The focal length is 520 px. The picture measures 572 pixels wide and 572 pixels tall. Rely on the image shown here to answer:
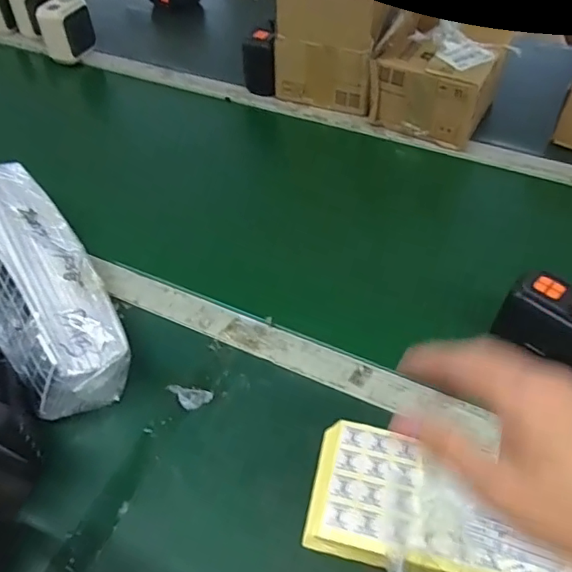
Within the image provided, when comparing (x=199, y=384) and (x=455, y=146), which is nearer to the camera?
(x=199, y=384)

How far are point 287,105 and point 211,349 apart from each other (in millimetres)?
481

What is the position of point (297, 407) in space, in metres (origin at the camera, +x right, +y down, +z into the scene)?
(0.010, 0.109, 0.471)

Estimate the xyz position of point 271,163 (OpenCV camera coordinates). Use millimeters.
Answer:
(-23, -200, 858)

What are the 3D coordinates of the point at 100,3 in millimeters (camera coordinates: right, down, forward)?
(-391, -596, 1105)

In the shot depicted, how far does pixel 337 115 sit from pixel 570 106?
366 mm

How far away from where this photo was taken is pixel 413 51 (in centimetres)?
74.1

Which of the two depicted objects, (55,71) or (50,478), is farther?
(55,71)

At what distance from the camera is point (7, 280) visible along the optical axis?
511 mm

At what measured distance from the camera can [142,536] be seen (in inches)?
15.76

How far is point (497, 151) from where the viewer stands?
2.509ft

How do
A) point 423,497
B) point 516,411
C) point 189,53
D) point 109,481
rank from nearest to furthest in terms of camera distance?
point 516,411
point 423,497
point 109,481
point 189,53

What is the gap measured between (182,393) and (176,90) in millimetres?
650

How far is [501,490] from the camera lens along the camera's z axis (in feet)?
0.70

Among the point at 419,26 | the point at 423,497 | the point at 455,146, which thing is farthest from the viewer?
the point at 419,26

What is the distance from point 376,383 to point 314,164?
1.486ft

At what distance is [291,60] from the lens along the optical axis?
824mm

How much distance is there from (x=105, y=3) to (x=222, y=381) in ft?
3.20

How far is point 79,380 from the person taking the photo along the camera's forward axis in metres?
0.43

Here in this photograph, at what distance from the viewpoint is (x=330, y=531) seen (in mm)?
368

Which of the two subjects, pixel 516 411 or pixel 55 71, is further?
pixel 55 71

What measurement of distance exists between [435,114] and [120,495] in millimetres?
617

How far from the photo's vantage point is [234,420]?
46.4 centimetres
